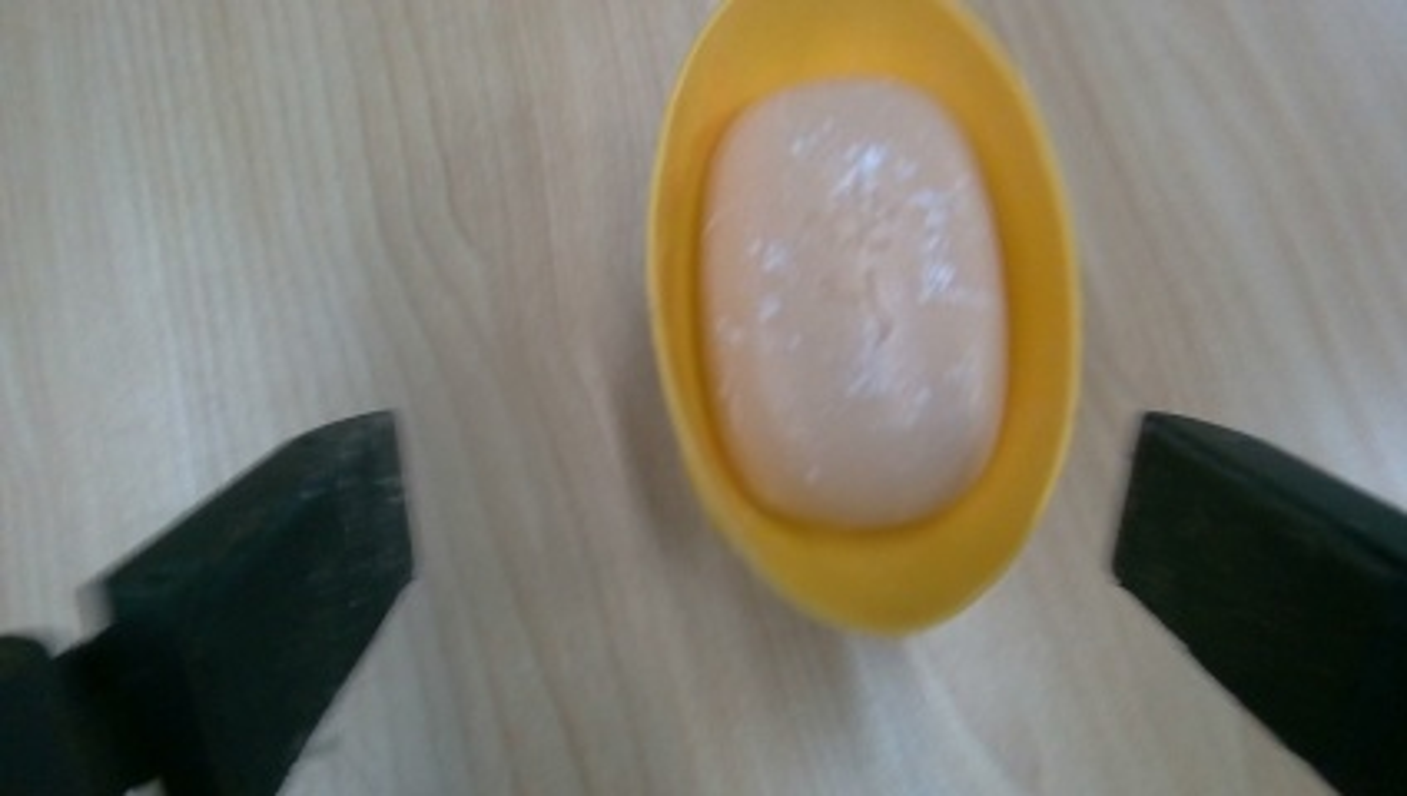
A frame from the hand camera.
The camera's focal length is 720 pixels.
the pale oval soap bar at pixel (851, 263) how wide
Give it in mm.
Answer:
I'd estimate 56 millimeters.
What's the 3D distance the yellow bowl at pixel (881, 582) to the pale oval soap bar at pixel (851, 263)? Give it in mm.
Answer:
Roughly 58 millimeters.
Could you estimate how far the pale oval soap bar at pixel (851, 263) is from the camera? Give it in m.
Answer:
The pale oval soap bar at pixel (851, 263) sits about 0.132 meters away.
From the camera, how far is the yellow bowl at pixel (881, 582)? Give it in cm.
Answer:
About 12.8 centimeters.
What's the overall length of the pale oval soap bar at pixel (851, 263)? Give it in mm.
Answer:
around 87 millimeters
